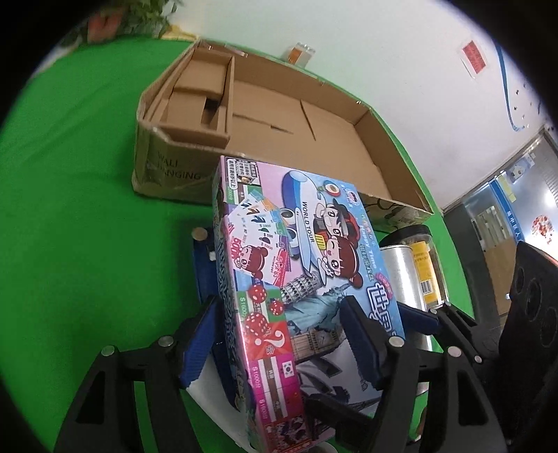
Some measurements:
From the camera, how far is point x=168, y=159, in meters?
~0.145 m

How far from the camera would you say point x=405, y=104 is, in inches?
~34.6 in

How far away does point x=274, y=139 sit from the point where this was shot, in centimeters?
~30.4 cm

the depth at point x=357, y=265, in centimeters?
~13.7 cm

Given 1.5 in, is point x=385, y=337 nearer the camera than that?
No

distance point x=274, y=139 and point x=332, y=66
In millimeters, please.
~795 mm

